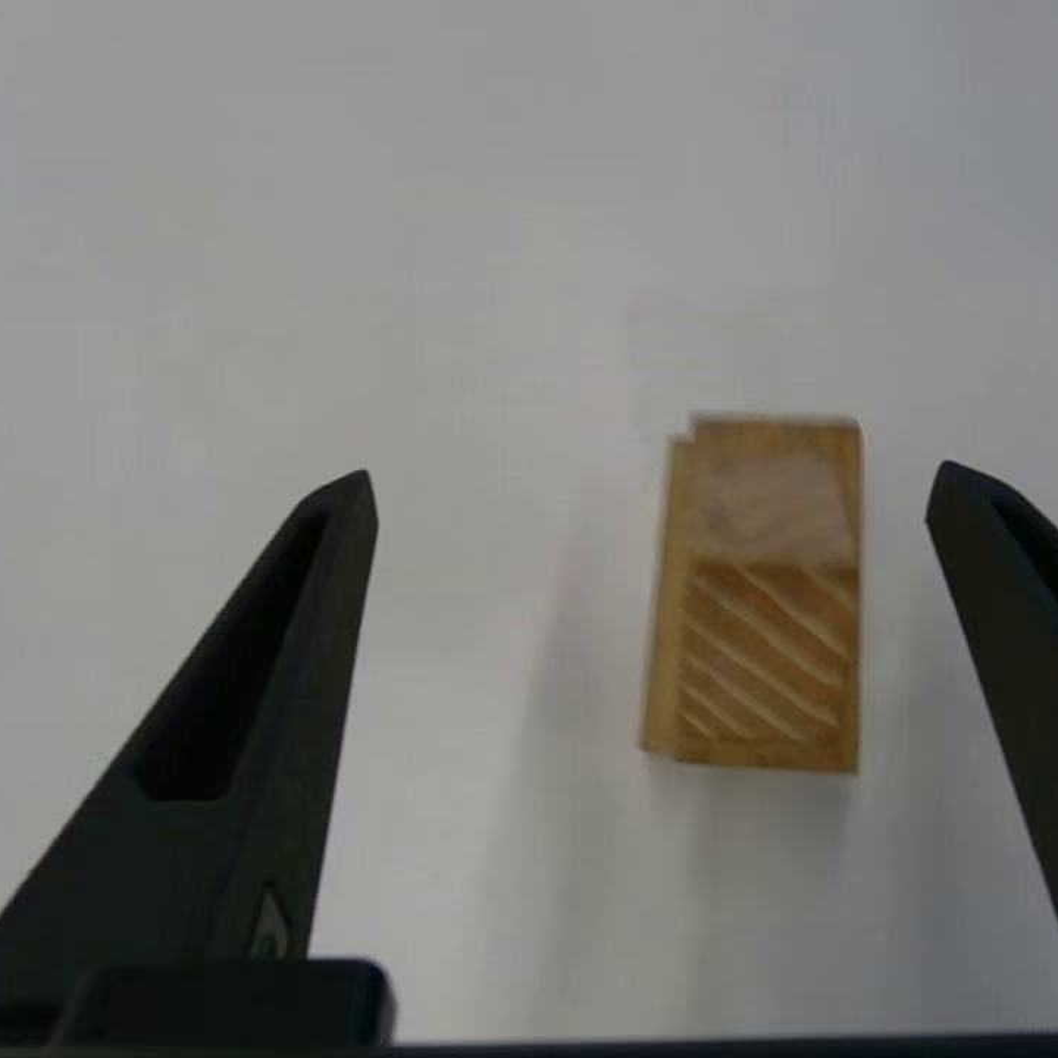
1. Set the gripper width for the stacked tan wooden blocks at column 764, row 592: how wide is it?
Approx. 3.5 centimeters.
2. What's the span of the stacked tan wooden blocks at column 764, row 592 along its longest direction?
Approx. 6.0 centimeters.
